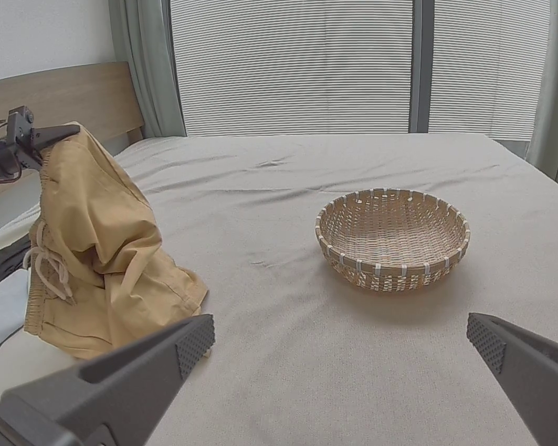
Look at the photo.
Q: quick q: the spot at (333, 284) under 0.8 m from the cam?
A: yes
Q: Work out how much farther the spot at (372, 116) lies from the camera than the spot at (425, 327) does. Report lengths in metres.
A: 1.013 m
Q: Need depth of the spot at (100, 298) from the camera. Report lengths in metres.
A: 0.360 m
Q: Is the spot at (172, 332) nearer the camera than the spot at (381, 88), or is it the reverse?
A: the spot at (172, 332)
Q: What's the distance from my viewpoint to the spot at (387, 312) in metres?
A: 0.383 m
